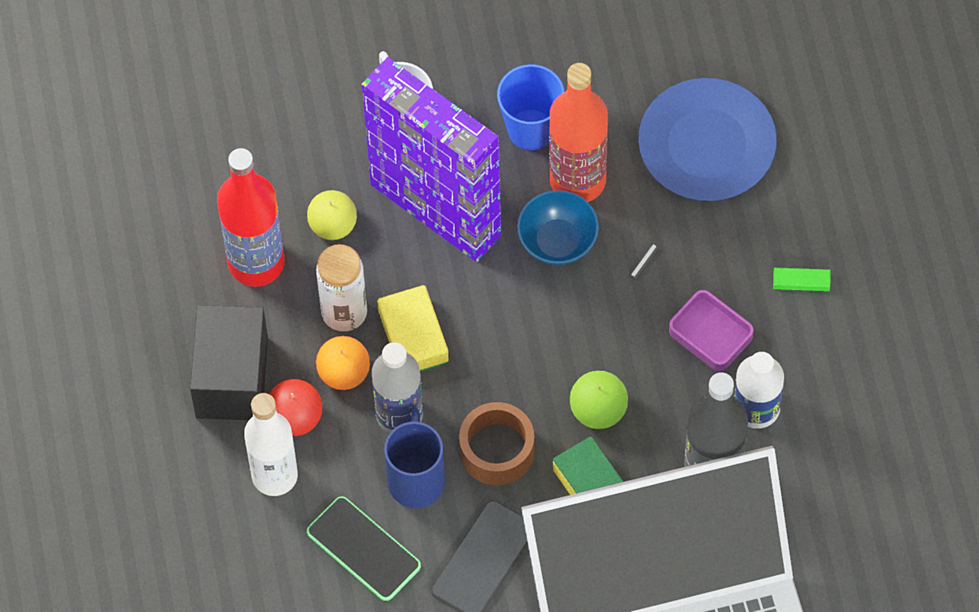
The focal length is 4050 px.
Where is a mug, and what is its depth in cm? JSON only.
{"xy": [414, 463], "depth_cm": 529.8}
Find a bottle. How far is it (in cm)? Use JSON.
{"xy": [759, 389], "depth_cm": 521.9}
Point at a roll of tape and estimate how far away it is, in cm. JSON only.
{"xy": [496, 417], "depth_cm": 530.3}
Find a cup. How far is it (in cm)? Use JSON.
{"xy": [528, 104], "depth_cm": 550.4}
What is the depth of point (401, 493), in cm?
524.4
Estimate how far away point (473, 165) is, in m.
5.165
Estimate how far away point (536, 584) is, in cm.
514.0
